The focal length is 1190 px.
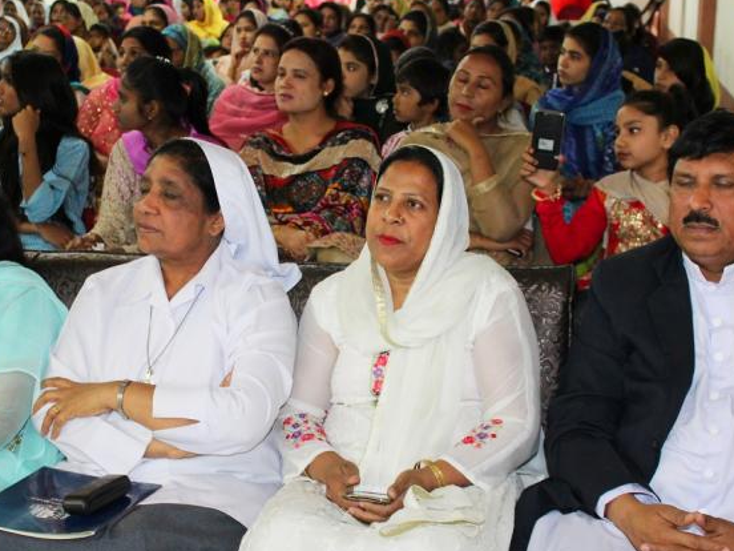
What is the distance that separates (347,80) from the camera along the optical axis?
559 cm

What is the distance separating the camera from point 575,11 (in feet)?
56.5

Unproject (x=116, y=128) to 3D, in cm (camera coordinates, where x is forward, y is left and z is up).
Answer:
(523, 111, 65)

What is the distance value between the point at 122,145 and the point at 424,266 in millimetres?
1929

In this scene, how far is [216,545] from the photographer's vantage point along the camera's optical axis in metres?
2.29

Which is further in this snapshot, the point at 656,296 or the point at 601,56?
the point at 601,56

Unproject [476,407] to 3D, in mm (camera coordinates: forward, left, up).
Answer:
(2455, -226, -273)

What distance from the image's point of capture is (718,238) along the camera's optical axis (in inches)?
88.4

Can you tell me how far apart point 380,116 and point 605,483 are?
344 centimetres

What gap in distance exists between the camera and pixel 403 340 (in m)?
2.47

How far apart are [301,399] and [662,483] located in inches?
30.3

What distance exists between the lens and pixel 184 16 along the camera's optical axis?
1445 centimetres

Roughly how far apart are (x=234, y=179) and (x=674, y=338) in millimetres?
1018

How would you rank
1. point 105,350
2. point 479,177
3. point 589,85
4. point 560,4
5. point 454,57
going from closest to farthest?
point 105,350 < point 479,177 < point 589,85 < point 454,57 < point 560,4

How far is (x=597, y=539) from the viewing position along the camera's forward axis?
2.17 metres

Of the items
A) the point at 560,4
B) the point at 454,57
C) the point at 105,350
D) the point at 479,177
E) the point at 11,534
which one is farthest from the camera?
the point at 560,4

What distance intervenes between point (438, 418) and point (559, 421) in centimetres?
25

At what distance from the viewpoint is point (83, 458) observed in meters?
2.50

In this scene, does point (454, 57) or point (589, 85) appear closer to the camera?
point (589, 85)

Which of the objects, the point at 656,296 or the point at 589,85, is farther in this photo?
the point at 589,85

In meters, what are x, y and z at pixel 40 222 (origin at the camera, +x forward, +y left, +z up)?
(4.19, 1.16, 0.19)

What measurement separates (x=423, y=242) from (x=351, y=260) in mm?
1032

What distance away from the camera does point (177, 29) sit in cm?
808
